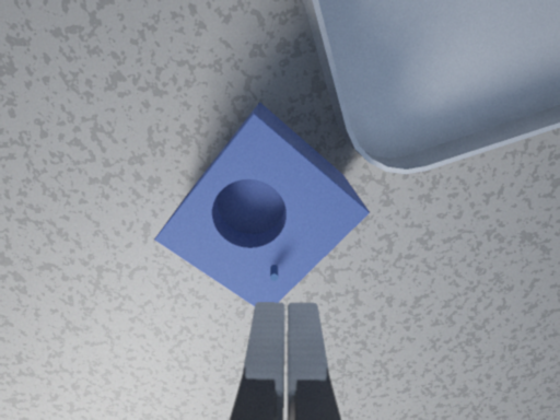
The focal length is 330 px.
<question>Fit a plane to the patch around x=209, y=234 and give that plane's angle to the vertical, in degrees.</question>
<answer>90°</answer>
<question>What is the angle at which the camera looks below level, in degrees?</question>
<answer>68°</answer>
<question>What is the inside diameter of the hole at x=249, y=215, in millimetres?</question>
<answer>37 mm</answer>
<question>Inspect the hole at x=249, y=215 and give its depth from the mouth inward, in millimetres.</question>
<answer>17 mm</answer>
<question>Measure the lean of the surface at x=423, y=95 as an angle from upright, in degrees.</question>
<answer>90°</answer>
